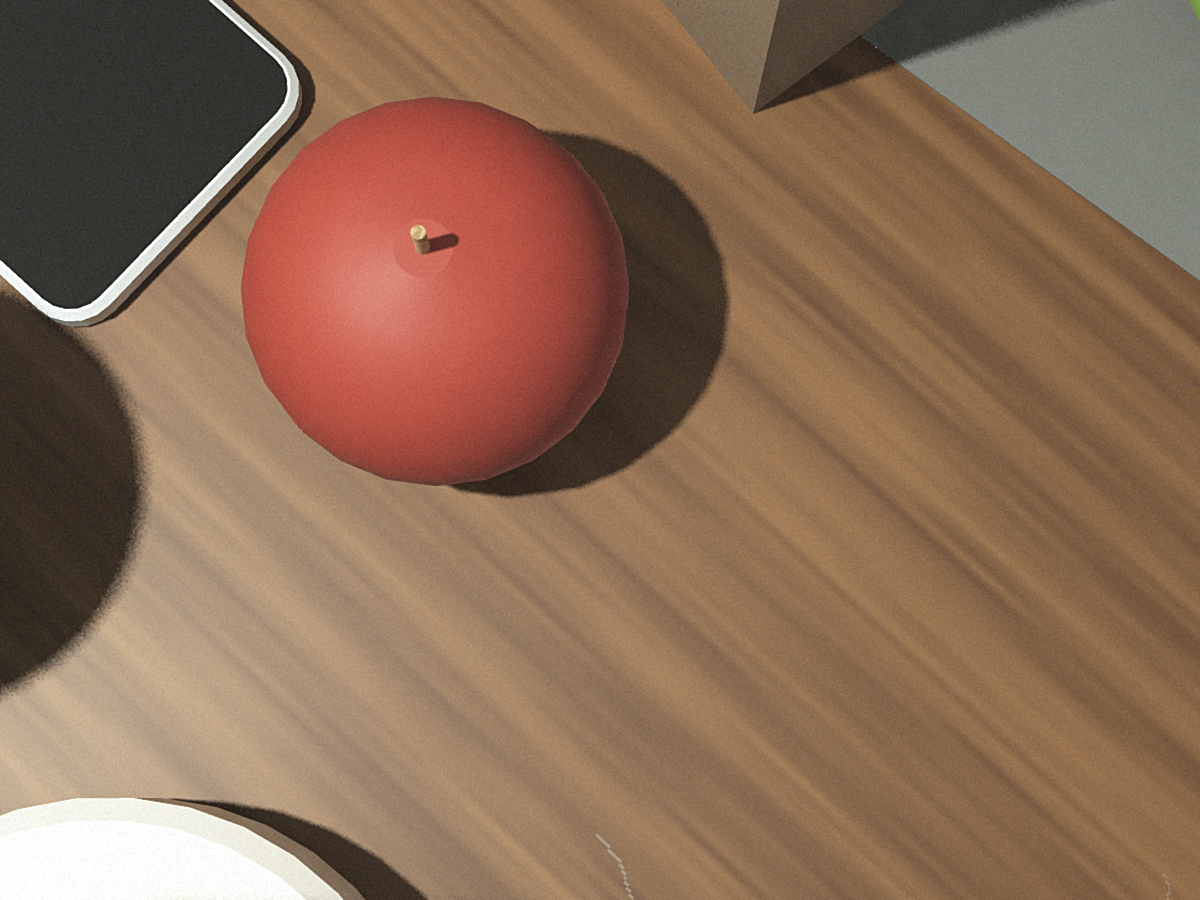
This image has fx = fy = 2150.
What is the distance between the camera and the surface at x=1100, y=350? A rough figure will do.
It's 43 cm away.
Depth estimate for the surface at x=206, y=10, please. A rough figure will do.
The depth is 43 cm.
Looking at this photo, what's the depth of the surface at x=26, y=132? A rough figure will do.
About 43 cm.
Q: distance between the surface at x=901, y=737 and the surface at x=40, y=10? A rough figure will do.
Approximately 22 cm.
depth from camera for the surface at x=901, y=737
A rough figure will do.
Estimated at 42 cm.
Is the surface at x=1195, y=789 out past 60 cm from the camera? Yes or no?
No.
